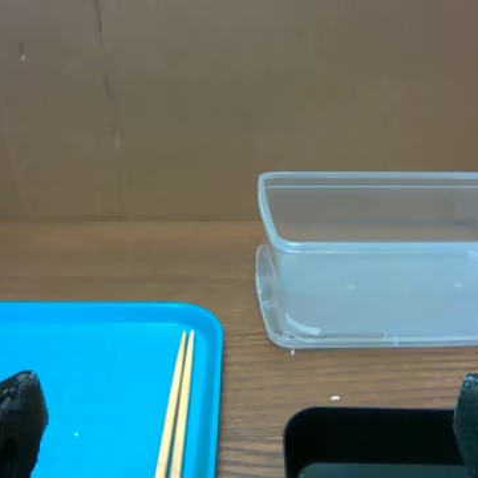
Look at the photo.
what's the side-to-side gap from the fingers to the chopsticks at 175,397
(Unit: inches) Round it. 2 left
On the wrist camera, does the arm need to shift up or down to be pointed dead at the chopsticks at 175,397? down
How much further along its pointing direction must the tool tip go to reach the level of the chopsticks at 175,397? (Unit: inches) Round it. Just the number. 7
